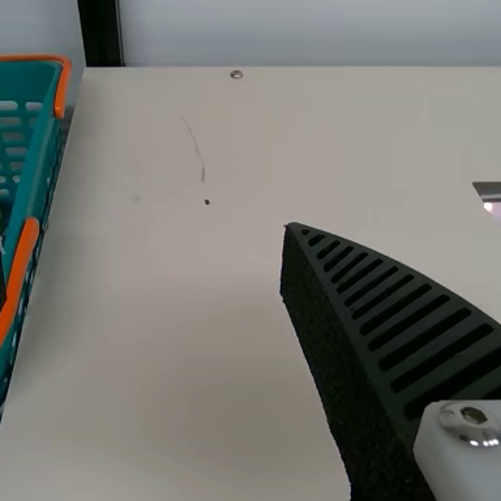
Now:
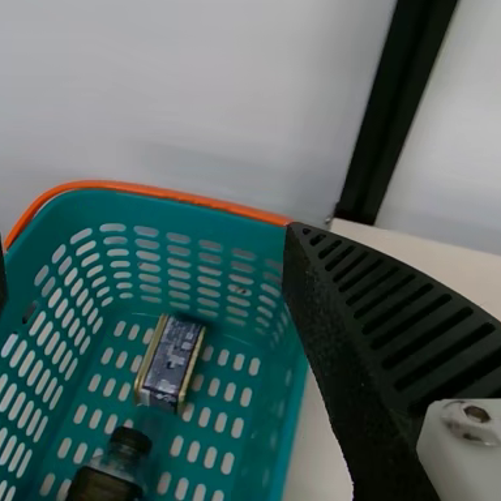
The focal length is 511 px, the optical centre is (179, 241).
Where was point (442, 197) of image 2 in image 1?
[171, 35]
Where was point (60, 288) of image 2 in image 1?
out of view
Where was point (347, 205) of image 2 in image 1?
[93, 52]
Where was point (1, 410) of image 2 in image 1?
out of view
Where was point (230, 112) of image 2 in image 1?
out of view
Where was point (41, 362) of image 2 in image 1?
out of view
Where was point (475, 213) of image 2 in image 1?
[200, 43]
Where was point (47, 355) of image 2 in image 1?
out of view
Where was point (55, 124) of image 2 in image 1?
out of view
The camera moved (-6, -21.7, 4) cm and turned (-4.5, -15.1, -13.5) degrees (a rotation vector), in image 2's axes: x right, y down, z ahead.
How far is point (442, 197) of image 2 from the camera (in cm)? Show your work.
Match in image 1: (171, 35)
Lens distortion: small
Corrected for the turn = (171, 35) rotated by (4.5, 15.1, 13.5) degrees = (368, -3)
Shift in y = -3 - 197 = -200 px
Pixels from centre = -3 - 241 = -244 px
Depth = (focal length * move down - pixels from centre * move ahead) / shift = (511 * (-21.7) - (-244) * 4) / (-200) = (-11088.7 - (-976)) / (-200) = -10112.7 / (-200) = 50.6 cm
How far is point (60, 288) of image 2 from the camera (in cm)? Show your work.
Match in image 1: out of view, so can't triangulate
Depth by eye ≈ 50.9 cm
